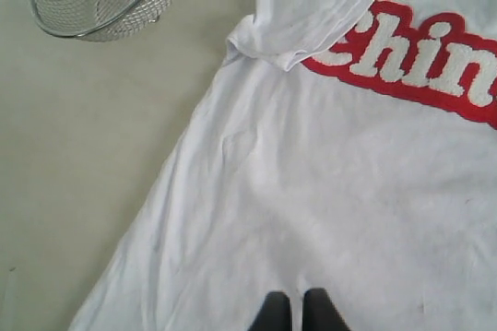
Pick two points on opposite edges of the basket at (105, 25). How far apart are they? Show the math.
Real size ≈ 13.4 cm
Edge pixels: (36, 20), (156, 20)
Apparent size = 156 - 36 = 120 px
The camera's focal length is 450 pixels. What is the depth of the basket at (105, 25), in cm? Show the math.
Depth = focal length * real size / apparent size = 450 * 13.4 / 120 = 50.2 cm
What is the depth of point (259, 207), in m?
0.407
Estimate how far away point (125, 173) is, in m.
0.480
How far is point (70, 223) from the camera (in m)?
0.483
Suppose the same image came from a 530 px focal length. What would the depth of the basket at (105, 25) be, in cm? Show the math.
Depth = focal length * real size / apparent size = 530 * 13.4 / 120 = 59.2 cm
